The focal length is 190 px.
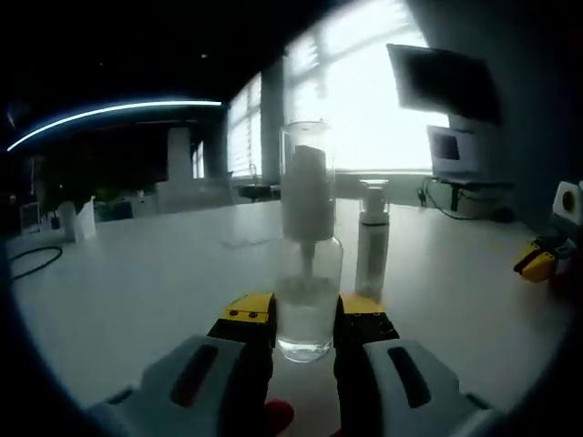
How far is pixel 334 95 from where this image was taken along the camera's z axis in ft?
5.312

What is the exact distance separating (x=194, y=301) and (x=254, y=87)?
3523 millimetres

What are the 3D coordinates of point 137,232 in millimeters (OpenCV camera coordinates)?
(-493, 56, 447)

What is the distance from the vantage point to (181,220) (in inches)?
24.85

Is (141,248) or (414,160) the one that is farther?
(414,160)

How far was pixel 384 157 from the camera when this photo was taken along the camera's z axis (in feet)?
4.407

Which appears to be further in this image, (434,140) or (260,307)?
(434,140)

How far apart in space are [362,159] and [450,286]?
4.901 feet

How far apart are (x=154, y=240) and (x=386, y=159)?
1487mm

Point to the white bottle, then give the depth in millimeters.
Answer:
(371, 238), 179 millimeters

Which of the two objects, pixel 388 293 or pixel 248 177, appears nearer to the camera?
pixel 388 293

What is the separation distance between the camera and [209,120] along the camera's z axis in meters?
3.981

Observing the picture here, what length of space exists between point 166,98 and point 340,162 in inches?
128.39

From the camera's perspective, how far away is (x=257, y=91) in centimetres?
273.1

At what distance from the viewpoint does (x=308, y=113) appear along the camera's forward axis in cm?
193.9

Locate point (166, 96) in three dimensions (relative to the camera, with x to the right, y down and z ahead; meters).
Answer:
(-2.352, -2.107, 2.417)

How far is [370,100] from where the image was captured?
1334 mm

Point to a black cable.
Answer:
[59, 250]

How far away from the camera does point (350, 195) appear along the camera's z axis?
1.662 m

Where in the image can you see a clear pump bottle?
[309, 232]
